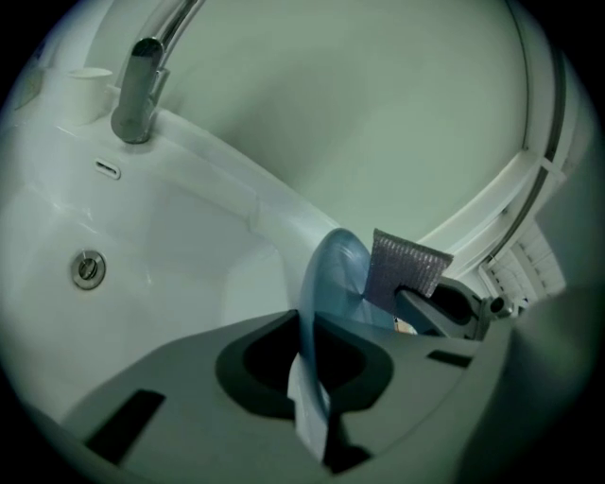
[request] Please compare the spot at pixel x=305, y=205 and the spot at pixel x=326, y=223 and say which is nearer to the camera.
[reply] spot at pixel x=305, y=205
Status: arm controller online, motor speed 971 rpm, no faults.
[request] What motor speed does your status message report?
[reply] My motor speed is reported as 971 rpm.
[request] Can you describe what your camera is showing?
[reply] I see a white sink with a chrome faucet, a drain and a white cup on its rim, while a gripper in front of me holds something translucent and blue, with a textured greyish-purple pad nearby.
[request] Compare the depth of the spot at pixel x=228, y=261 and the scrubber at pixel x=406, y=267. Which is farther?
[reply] spot at pixel x=228, y=261
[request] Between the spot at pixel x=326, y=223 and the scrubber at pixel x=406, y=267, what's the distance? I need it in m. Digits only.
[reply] 0.277
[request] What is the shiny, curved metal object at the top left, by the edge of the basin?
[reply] It's a faucet.
